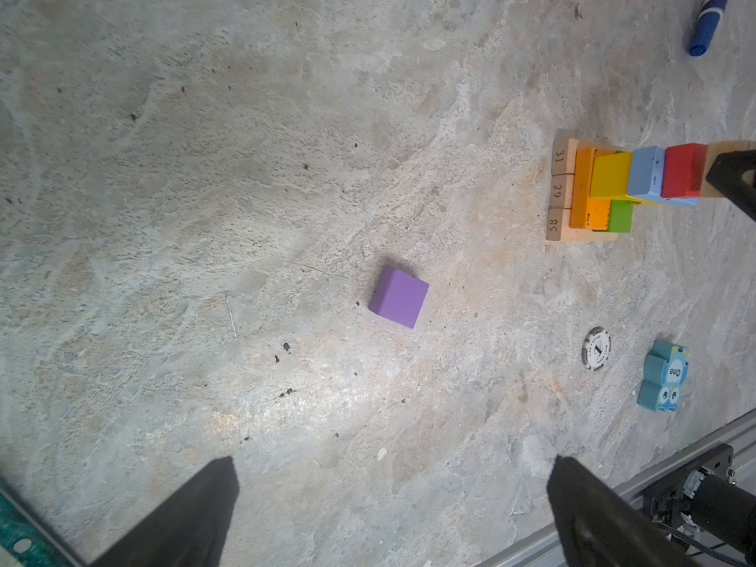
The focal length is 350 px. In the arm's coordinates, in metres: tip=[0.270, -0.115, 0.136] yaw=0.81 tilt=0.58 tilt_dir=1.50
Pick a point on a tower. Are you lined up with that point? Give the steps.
Tower: at (613, 190)
Spot straight below the gripper: (292, 345)
Error right in the image ≈ 0.217 m
Error up in the image ≈ 0.090 m
Image right, in the arm's axes = (cos(yaw), sin(yaw)) = (cos(0.81), sin(0.81)) = (0.689, 0.724)
Image up, in the arm's axes = (-sin(yaw), cos(yaw)) = (-0.724, 0.689)
Move = error right · image right + error up · image up = 0.217 · (0.689, 0.724) + 0.090 · (-0.724, 0.689) = (0.084, 0.219) m
Goal = tip + move = (0.270, -0.115) + (0.084, 0.219) = (0.354, 0.104) m
Length of the move = √(0.084² + 0.219²) = 0.235 m
Lined up (within 0.02 m)? 0.235 ≥ 0.02, so no
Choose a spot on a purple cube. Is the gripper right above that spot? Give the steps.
Purple cube: at (398, 297)
Spot straight below the gripper: (292, 345)
Error right in the image ≈ 0.063 m
Error up in the image ≈ 0.024 m
Image right, in the arm's axes = (cos(yaw), sin(yaw)) = (cos(0.81), sin(0.81)) = (0.689, 0.724)
Image up, in the arm's axes = (-sin(yaw), cos(yaw)) = (-0.724, 0.689)
Move = error right · image right + error up · image up = 0.063 · (0.689, 0.724) + 0.024 · (-0.724, 0.689) = (0.026, 0.062) m
Goal = tip + move = (0.270, -0.115) + (0.026, 0.062) = (0.296, -0.053) m
Length of the move = √(0.026² + 0.062²) = 0.067 m
Lined up (within 0.02 m)? 0.067 ≥ 0.02, so no
